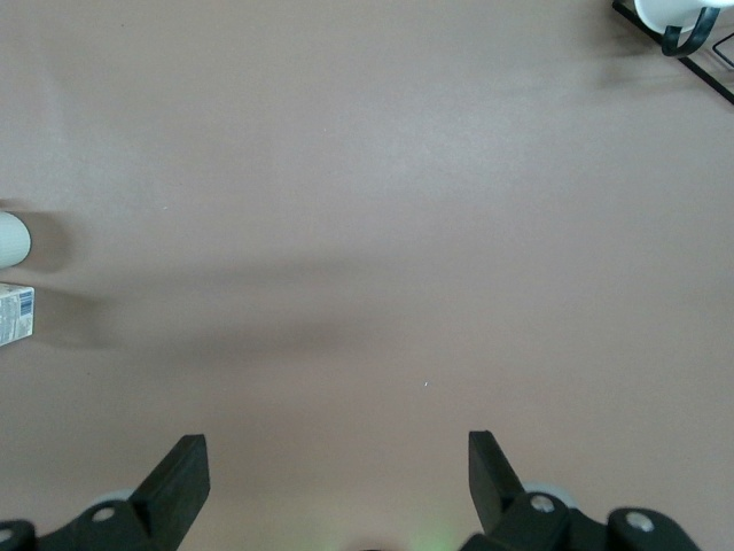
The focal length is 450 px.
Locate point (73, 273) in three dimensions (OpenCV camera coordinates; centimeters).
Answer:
(-41.9, -0.5, 62.3)

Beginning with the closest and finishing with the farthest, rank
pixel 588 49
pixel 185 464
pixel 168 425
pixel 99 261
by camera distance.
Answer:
pixel 185 464 < pixel 588 49 < pixel 99 261 < pixel 168 425

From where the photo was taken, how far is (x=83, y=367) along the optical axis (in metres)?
0.650

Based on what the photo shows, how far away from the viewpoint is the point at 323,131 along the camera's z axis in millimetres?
580

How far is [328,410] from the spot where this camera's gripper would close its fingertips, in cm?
51.4

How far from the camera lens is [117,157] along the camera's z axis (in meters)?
0.591

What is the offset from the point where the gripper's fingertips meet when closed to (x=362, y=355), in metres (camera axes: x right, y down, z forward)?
(0.001, 0.052, 0.475)

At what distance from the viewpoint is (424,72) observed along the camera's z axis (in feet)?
1.849

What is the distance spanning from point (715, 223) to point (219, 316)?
694mm

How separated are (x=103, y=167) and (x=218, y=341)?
28.3 centimetres

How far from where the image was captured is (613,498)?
0.676 meters

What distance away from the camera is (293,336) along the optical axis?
25.02 inches

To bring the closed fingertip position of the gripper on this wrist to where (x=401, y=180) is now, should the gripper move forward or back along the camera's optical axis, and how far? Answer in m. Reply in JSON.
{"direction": "forward", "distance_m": 0.427}

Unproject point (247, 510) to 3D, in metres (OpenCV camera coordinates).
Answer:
(-0.193, 0.365, 0.691)

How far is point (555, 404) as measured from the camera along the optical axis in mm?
649

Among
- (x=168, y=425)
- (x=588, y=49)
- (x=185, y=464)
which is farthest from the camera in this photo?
(x=168, y=425)

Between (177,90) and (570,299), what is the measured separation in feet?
1.966

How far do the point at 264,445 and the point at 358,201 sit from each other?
39.2cm

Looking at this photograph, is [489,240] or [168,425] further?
[168,425]

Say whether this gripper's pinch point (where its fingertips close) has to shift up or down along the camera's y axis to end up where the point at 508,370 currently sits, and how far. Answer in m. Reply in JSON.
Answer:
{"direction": "down", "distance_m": 0.074}

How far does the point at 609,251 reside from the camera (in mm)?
604

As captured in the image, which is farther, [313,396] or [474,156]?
[313,396]

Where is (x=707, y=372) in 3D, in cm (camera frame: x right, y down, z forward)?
(48.7, 13.7, 63.5)

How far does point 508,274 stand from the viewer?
2.011 feet

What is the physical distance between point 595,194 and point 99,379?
0.754m

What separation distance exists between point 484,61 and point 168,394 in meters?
0.639

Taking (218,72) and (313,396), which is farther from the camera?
(313,396)
